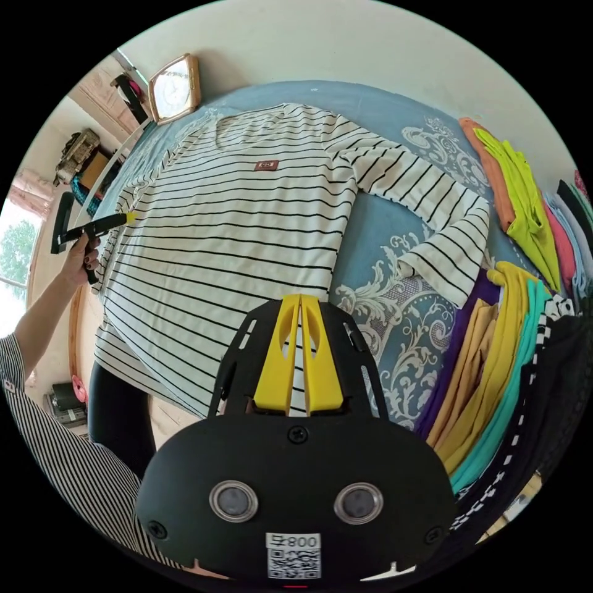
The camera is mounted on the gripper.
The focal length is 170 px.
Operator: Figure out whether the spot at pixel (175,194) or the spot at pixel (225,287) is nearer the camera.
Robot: The spot at pixel (225,287).
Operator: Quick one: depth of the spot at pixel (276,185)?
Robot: 0.255 m.
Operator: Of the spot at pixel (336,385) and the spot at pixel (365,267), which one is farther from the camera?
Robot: The spot at pixel (365,267).
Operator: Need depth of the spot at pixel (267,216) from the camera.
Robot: 0.249 m.
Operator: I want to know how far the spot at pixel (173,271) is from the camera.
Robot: 0.267 m.
